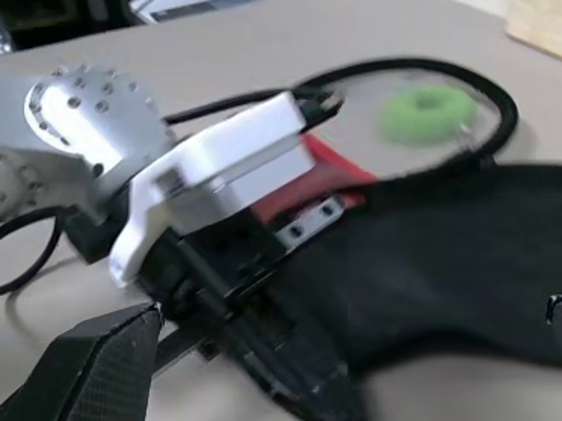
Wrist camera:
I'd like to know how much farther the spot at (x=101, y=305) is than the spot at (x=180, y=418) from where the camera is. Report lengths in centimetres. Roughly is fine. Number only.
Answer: 6
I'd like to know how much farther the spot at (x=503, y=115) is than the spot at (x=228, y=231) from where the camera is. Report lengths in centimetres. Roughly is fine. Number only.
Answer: 21
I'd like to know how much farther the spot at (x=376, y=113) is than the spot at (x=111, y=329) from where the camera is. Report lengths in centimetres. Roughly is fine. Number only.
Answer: 40
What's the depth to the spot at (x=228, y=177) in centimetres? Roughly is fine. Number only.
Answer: 20
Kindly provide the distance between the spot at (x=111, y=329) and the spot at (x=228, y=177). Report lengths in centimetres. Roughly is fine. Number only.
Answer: 12
